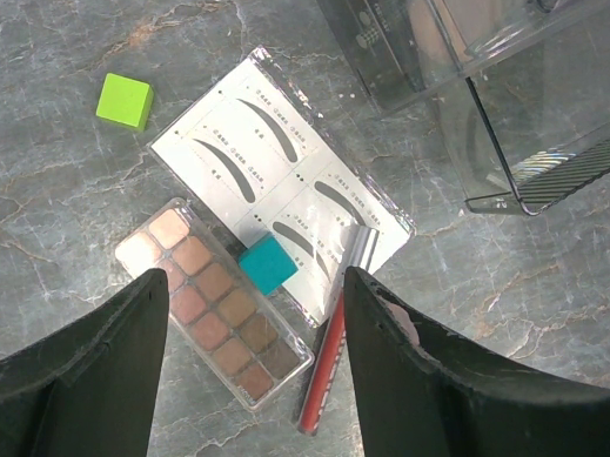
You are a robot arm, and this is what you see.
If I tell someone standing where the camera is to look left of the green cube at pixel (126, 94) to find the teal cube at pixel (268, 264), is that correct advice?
no
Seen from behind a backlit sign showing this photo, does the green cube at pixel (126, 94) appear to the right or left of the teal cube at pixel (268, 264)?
right
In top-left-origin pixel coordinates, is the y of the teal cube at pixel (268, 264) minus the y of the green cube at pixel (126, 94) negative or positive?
positive
